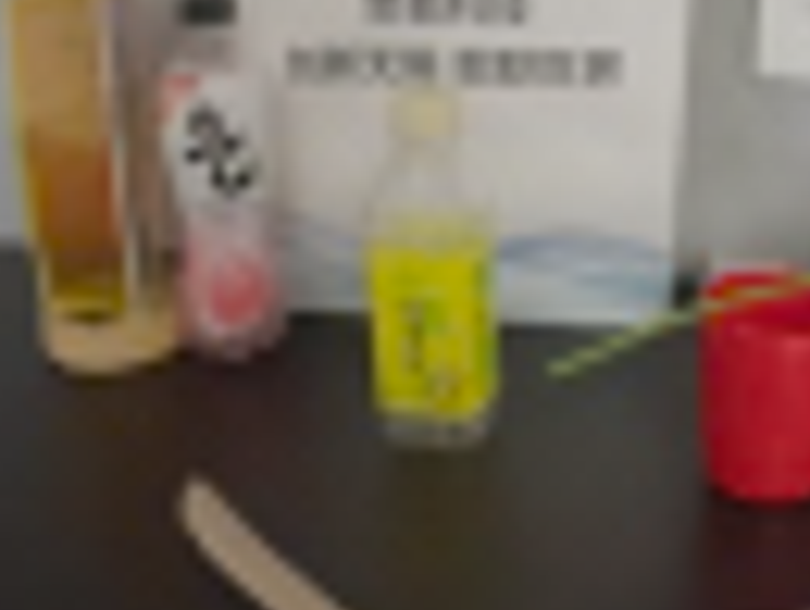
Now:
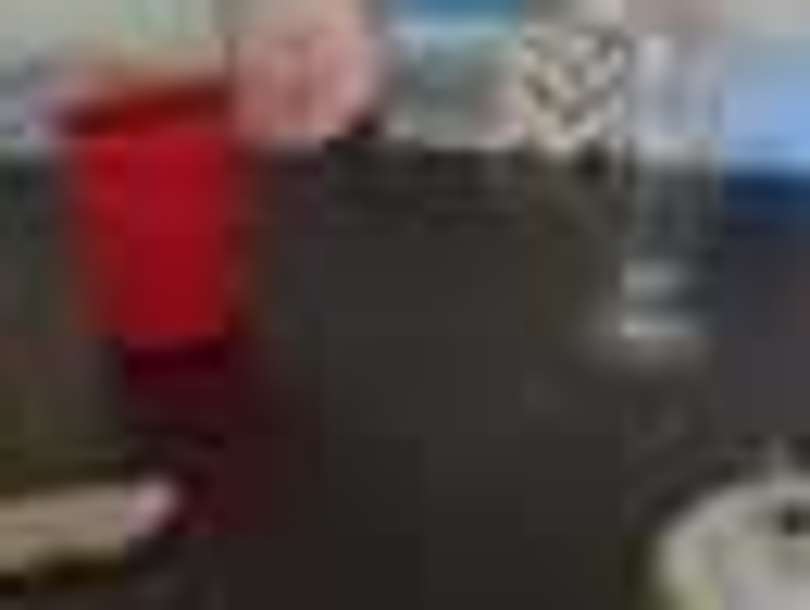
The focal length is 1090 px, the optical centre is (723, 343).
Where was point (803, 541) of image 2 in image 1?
out of view
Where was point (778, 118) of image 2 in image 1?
out of view
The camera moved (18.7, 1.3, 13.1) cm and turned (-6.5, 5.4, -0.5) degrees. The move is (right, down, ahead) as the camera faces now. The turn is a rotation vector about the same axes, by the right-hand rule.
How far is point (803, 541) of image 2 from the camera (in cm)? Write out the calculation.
Match in image 1: out of view, so can't triangulate
Depth by eye ≈ 21.1 cm
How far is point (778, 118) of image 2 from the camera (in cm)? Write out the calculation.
Match in image 1: out of view, so can't triangulate
Depth by eye ≈ 56.0 cm
